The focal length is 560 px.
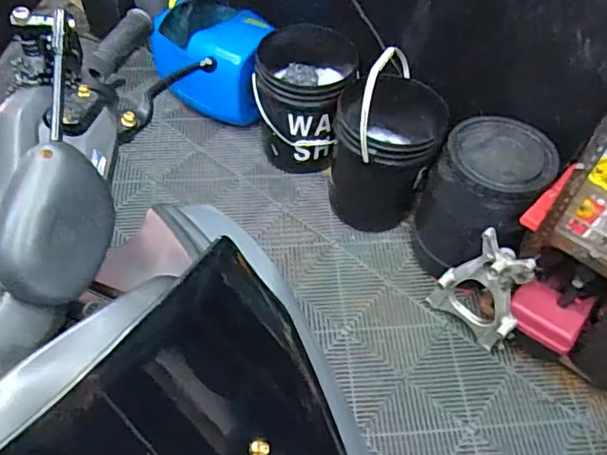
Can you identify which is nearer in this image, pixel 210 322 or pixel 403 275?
pixel 210 322

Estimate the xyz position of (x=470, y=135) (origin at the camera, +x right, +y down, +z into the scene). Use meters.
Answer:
(0.436, -0.242, 1.463)

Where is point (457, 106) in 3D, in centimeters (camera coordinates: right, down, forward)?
(41.4, -32.8, 150.7)

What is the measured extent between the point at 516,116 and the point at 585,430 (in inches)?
31.43

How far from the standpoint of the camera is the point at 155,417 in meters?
0.446

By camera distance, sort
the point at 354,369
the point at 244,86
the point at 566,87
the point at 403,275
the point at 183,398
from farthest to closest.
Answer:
the point at 244,86 > the point at 403,275 > the point at 354,369 > the point at 566,87 > the point at 183,398

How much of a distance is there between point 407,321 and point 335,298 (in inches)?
8.15

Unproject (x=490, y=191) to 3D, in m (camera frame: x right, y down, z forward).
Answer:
(0.443, -0.086, 1.326)

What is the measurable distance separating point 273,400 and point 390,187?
1105 mm

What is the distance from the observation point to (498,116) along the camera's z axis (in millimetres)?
1463

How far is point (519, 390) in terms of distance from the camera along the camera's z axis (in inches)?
55.92

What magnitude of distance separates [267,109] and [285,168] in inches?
7.92

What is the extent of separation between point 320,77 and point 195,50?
413mm

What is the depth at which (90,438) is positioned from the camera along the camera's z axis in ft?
1.331

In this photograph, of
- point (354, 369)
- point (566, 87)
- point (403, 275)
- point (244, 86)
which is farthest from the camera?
point (244, 86)

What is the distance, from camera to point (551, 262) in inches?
54.00

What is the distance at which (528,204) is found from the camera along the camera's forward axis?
1.299 meters

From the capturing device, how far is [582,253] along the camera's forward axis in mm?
1164

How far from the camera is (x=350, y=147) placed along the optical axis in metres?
1.504

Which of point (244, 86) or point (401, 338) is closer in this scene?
point (401, 338)

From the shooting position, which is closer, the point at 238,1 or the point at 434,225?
the point at 434,225

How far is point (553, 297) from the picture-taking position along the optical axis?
135.5 centimetres

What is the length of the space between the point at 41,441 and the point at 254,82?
54.81 inches
